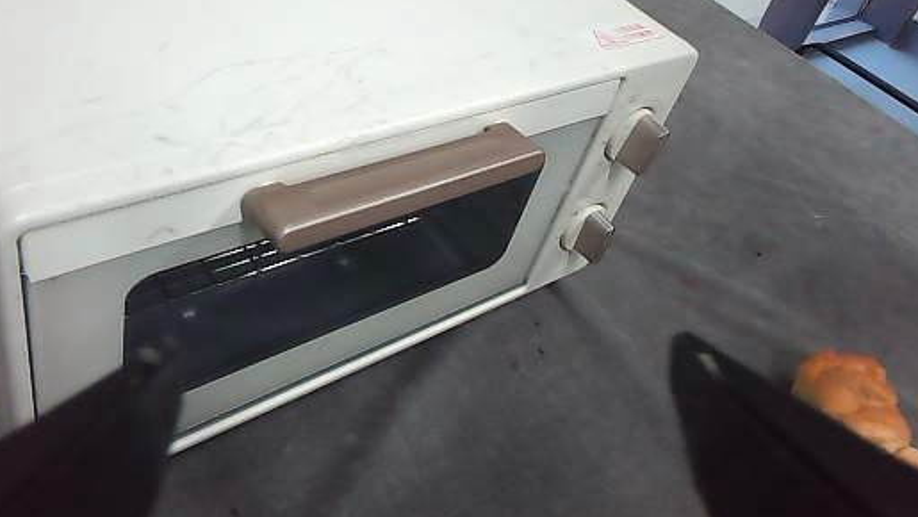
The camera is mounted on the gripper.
From the viewpoint of this photo, the oven is 30.6 cm away.
The horizontal offset in the image from the tool tip to the oven is 6.6 cm to the left.
